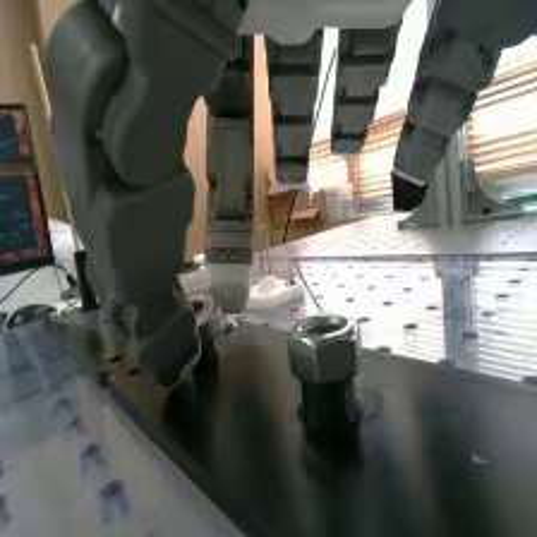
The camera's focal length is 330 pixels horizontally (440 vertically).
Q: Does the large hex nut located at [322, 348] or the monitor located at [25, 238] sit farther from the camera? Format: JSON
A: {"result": "monitor"}
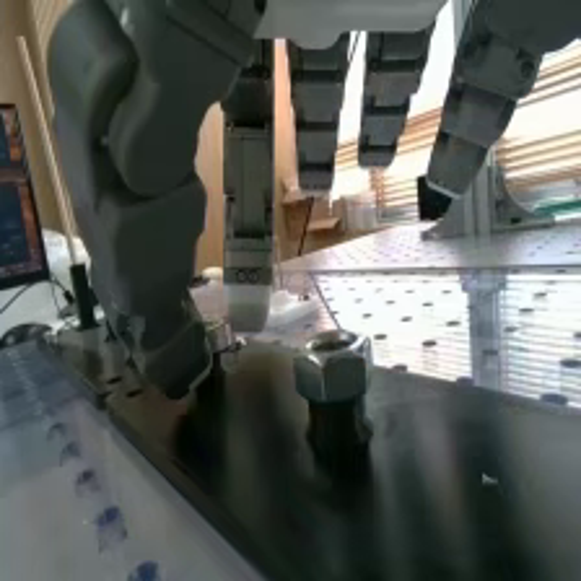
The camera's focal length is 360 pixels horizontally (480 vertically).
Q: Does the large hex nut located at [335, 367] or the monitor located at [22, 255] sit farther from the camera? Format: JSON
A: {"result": "monitor"}
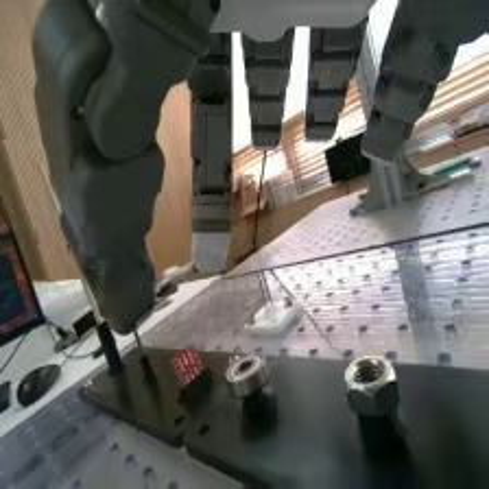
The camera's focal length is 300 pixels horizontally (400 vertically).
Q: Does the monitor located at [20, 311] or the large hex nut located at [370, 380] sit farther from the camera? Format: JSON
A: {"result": "monitor"}
